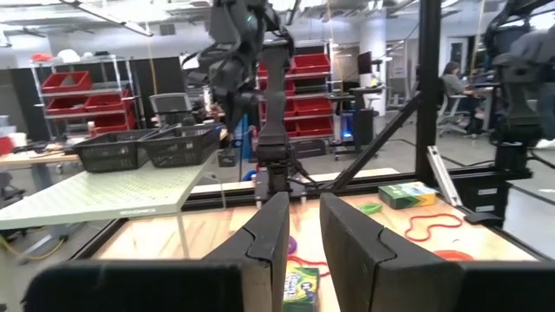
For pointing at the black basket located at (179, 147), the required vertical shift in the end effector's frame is down.
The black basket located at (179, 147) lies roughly 16.0 inches from the fingertips.
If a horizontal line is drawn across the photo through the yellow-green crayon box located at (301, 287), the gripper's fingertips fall above it.
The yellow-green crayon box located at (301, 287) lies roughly 11.3 inches from the fingertips.
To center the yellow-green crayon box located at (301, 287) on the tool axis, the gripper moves 0.6 inches to the right and 8.7 inches down.
